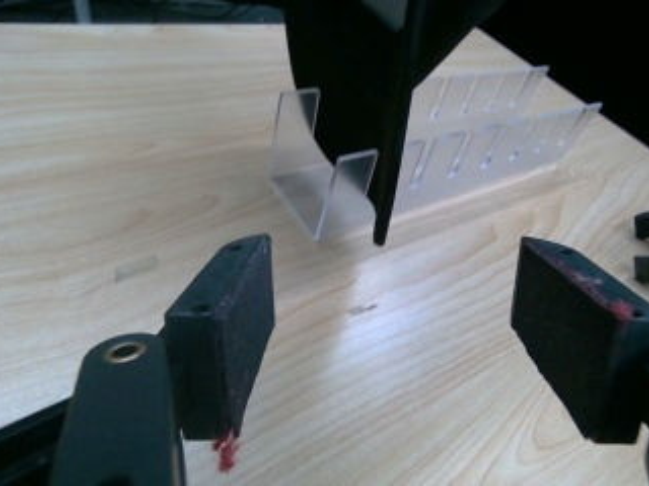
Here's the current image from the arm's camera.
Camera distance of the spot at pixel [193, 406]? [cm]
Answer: 7.4
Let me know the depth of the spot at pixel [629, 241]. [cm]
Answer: 36.4
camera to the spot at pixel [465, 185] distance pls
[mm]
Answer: 345
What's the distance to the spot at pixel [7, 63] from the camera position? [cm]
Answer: 33.7
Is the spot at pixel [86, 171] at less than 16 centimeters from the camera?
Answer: No
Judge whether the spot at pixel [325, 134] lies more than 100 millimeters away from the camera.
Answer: Yes
